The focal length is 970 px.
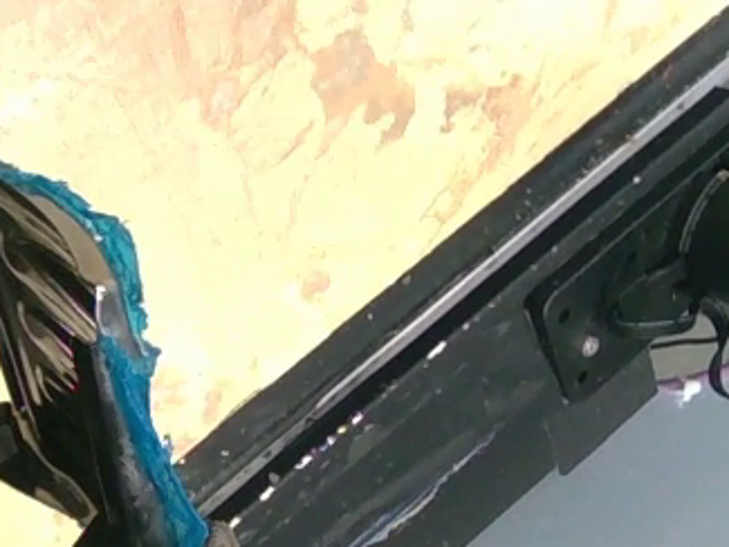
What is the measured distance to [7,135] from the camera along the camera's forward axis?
0.859 feet

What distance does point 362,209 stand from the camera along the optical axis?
0.351 meters

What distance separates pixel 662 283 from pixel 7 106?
0.300m

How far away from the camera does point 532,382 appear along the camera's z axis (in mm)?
439

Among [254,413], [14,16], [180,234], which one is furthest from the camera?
[254,413]

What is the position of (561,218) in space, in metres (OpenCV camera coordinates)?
(0.080, -0.022, 0.423)

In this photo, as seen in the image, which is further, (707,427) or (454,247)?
(707,427)

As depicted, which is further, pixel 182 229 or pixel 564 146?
pixel 564 146

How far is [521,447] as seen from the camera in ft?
1.482

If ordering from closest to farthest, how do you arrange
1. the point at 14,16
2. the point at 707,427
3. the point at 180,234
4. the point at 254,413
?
the point at 14,16
the point at 180,234
the point at 254,413
the point at 707,427

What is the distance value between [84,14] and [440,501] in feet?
0.870

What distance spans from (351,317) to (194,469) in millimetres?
82

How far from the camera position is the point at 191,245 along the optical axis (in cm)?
31.2

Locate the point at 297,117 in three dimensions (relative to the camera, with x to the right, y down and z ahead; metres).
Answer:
(-0.023, -0.050, 0.319)

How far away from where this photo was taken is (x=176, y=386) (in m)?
0.330

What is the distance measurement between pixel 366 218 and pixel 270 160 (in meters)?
0.050

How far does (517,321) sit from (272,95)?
16.3 cm

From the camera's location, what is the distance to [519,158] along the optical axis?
0.390 metres

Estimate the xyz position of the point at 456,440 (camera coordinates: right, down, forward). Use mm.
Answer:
(38, 73, 425)

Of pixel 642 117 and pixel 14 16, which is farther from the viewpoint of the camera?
pixel 642 117

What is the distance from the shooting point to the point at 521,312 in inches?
16.51

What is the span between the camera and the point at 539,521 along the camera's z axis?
1.593 ft

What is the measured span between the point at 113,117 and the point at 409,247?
0.134 meters
